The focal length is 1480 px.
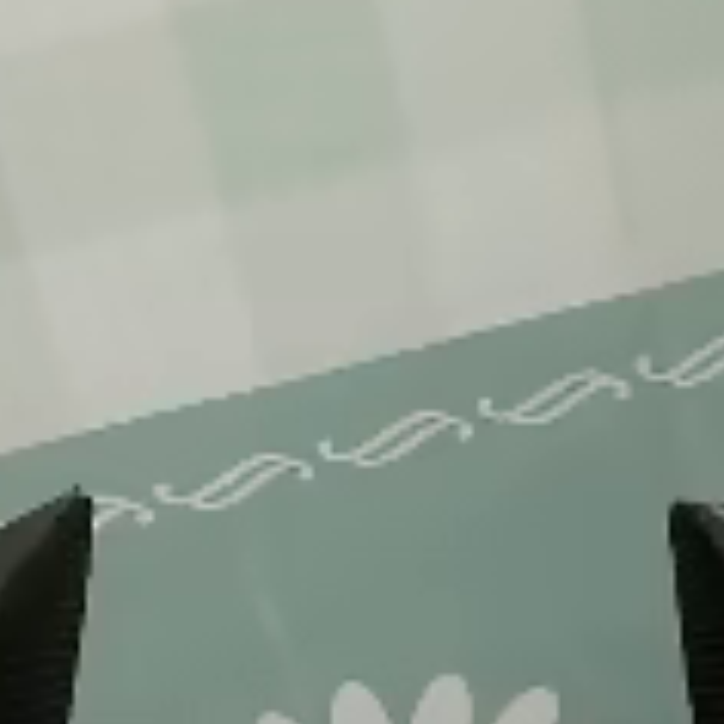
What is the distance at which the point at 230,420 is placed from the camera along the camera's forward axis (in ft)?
1.011

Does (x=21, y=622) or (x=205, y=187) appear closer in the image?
(x=21, y=622)

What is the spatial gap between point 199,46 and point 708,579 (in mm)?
198

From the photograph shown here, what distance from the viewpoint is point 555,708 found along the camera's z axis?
1.100ft

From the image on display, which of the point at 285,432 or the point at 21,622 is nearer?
the point at 21,622

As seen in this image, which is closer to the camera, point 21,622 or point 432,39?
point 21,622

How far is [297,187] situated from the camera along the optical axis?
0.295 m

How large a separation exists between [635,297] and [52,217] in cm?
12.1

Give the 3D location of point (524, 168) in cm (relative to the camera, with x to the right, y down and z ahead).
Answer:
(3.3, -3.9, 29.8)

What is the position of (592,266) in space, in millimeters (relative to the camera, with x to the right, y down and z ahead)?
(48, -20, 306)

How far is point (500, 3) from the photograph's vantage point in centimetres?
28.7

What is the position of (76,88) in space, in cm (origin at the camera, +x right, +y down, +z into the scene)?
(-5.5, -5.3, 28.5)

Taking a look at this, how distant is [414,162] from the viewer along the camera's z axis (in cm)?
29.5

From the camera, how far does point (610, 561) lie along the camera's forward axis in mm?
326

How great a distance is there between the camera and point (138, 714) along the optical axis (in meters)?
0.326

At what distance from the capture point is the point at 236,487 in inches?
12.32

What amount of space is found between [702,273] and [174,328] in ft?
0.363

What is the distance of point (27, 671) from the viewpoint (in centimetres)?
10.5

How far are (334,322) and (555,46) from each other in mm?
71

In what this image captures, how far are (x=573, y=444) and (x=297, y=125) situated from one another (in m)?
0.091

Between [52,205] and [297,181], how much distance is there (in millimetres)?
48
